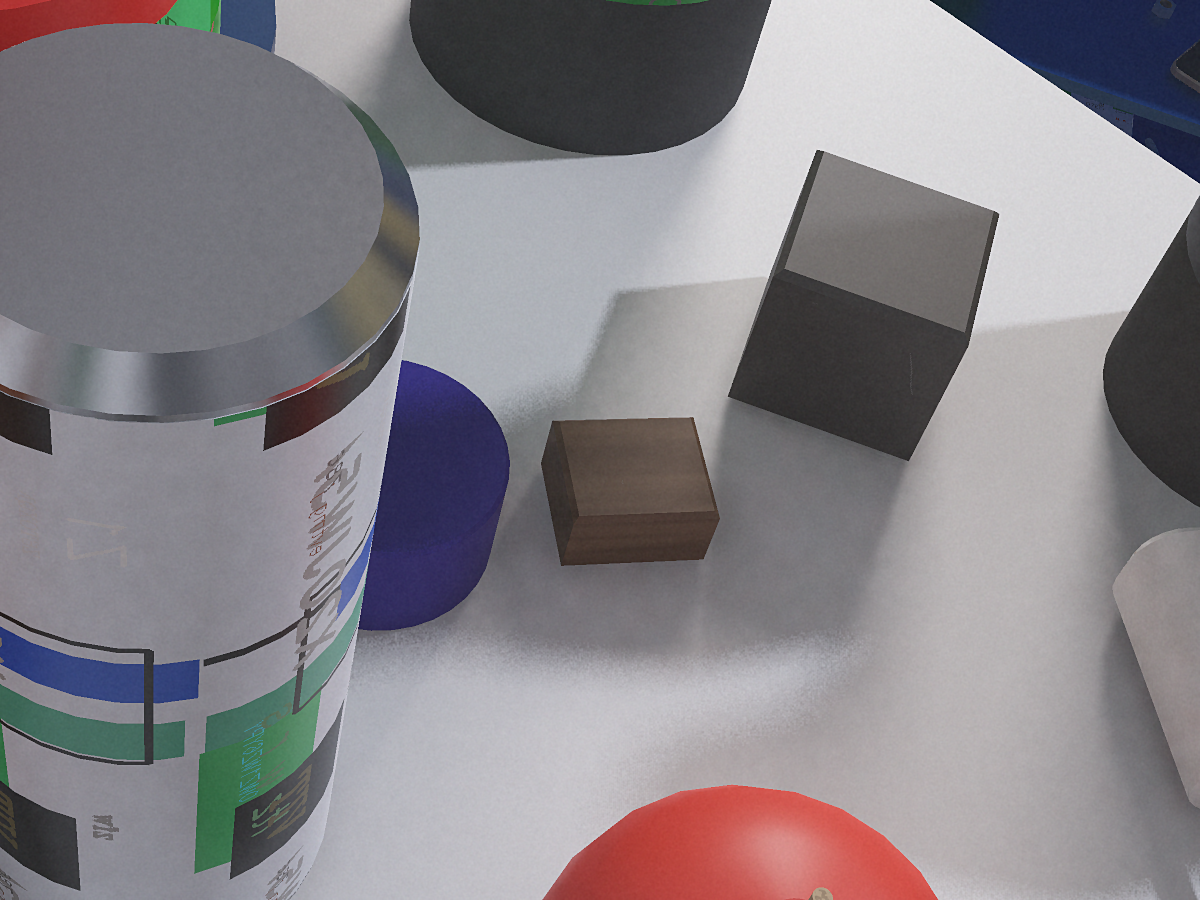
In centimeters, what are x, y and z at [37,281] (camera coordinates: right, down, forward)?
(-5.1, -1.5, 17.1)

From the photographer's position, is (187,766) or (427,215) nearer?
(187,766)

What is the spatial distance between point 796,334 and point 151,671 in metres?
0.17

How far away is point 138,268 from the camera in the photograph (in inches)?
6.88

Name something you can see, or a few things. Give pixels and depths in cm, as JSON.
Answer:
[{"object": "cube", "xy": [866, 306], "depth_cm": 33.1}]

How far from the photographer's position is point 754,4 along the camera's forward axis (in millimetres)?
381

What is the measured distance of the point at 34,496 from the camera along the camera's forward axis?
180 mm

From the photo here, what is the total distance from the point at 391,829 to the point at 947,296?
13.5 cm

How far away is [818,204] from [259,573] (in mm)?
175

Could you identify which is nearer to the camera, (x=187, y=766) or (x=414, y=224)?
(x=414, y=224)

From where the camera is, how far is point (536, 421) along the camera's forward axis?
0.35 metres

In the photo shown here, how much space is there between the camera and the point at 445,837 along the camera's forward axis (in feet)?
0.96

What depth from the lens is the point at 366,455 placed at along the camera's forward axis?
0.20m

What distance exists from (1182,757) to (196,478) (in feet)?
0.66

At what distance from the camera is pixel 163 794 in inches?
8.92

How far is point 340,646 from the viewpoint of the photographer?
9.01 inches

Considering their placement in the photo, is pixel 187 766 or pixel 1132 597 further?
pixel 1132 597

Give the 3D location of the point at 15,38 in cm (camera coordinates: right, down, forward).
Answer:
(-6.6, -4.7, 21.3)
